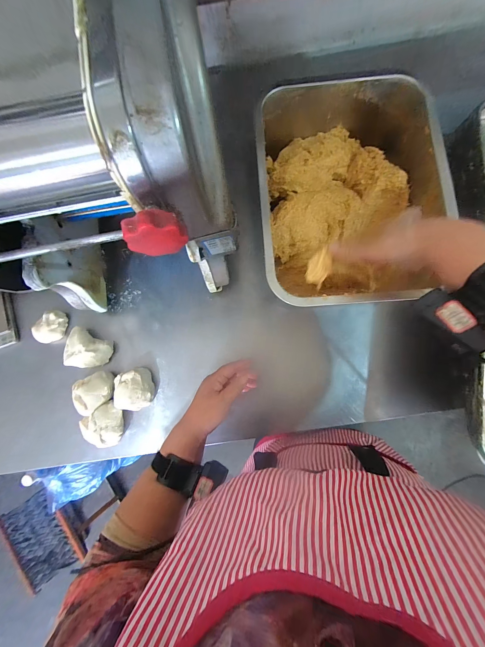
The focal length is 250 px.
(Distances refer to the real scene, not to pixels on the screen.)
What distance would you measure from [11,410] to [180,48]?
26.77 inches

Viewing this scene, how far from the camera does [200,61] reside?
0.567ft

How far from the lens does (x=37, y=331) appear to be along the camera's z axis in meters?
0.478

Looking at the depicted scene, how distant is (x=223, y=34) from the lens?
51.9 cm

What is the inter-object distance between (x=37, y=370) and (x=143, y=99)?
576mm

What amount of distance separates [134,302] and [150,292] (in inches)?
1.46

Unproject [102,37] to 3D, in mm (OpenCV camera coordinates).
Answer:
(-83, -170, 149)

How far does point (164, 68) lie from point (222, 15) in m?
0.579

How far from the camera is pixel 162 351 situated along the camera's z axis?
1.611 ft

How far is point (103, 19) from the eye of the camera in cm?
15.0

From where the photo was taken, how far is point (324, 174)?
408 millimetres

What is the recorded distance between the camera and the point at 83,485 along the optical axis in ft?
2.828

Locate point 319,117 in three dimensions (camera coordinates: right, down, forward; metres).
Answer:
(0.133, -0.353, 0.431)

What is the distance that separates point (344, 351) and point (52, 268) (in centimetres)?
48.9

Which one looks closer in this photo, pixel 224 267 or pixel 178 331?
pixel 224 267

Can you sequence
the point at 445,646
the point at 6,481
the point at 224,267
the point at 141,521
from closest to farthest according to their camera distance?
the point at 445,646 → the point at 141,521 → the point at 224,267 → the point at 6,481

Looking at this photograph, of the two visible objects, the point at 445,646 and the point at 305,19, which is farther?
the point at 305,19

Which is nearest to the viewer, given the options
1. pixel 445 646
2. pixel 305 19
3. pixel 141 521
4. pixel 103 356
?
pixel 445 646

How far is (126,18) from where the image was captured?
151 millimetres

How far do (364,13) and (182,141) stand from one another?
2.385 ft

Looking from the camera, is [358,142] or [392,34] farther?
[392,34]

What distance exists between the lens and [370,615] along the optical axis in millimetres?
148

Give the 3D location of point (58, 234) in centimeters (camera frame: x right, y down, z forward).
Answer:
(-28.8, -13.9, 39.3)
